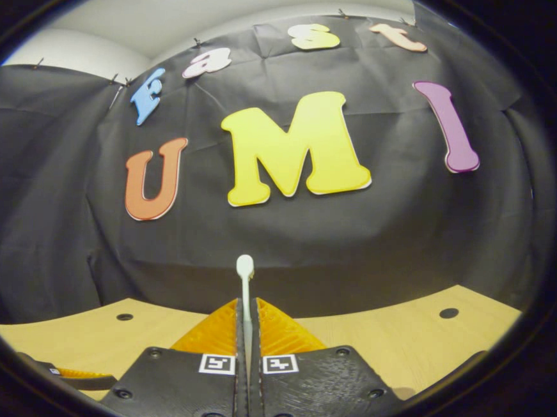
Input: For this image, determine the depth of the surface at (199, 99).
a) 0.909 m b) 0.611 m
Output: b)
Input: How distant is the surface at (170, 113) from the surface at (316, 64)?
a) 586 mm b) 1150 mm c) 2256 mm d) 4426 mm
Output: a)
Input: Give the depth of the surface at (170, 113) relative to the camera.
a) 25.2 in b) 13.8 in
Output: a)
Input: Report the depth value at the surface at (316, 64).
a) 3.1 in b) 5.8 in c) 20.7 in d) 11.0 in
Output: c)
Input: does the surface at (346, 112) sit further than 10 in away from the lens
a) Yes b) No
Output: a)
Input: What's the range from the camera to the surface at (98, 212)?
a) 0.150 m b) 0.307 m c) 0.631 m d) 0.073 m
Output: c)
